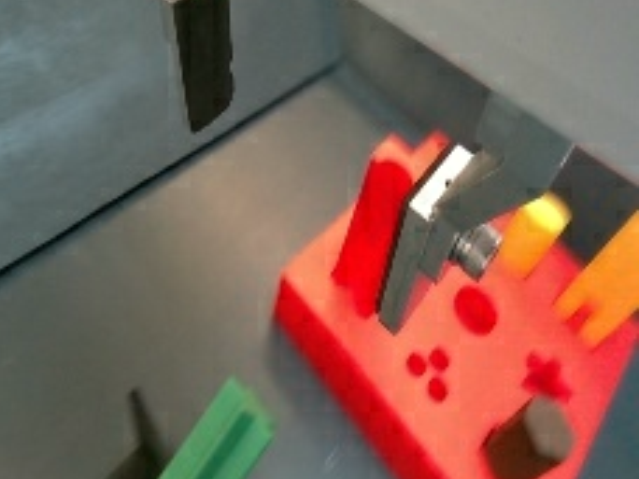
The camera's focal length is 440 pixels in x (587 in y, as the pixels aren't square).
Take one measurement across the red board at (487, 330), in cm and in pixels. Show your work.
True size ≈ 24.2 cm
Edges: (371, 438), (569, 256)
Size in pixels = √((569 - 371)² + (438 - 256)²) = 269 px
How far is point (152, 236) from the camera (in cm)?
41.1
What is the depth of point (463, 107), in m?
0.494
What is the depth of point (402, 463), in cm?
32.9
